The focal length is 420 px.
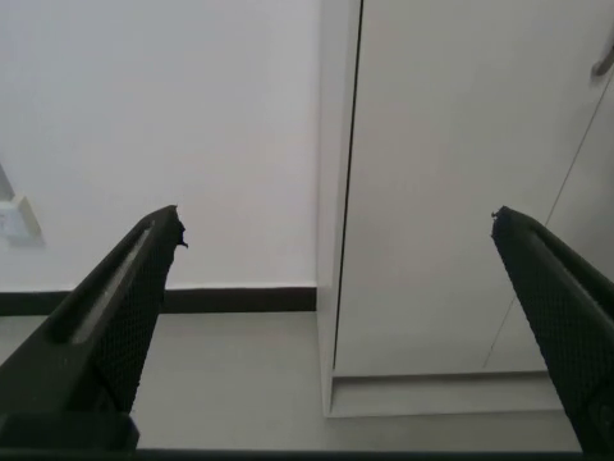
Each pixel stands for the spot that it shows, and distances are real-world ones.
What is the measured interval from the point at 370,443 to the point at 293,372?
0.540 ft

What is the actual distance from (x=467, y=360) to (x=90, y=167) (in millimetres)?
605

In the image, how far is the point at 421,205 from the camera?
0.403 meters

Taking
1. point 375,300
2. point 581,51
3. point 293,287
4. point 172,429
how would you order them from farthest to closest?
point 293,287
point 172,429
point 375,300
point 581,51

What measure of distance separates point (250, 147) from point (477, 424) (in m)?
0.558

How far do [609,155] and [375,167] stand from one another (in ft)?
0.724

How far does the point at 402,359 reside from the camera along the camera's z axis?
1.831ft

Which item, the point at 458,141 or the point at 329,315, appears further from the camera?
the point at 329,315

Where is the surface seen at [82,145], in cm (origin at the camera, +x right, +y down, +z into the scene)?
(-31.9, -12.1, 58.6)

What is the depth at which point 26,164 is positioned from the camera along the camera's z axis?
59.7 centimetres

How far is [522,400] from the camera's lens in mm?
683

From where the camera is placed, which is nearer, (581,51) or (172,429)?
(581,51)

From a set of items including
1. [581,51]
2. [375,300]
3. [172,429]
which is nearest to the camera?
[581,51]

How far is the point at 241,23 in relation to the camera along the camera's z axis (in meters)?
0.513

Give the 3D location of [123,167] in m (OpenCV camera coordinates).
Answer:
(-0.271, -0.093, 0.609)

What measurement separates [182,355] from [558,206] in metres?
0.604

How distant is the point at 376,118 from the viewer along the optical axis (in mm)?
344

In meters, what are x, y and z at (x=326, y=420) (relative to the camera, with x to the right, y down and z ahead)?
(0.029, 0.297, 0.647)

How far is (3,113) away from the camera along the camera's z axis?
21.81 inches

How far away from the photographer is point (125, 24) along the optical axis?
0.506m

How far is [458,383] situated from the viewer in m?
0.677

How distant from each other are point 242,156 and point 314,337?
34.8 centimetres
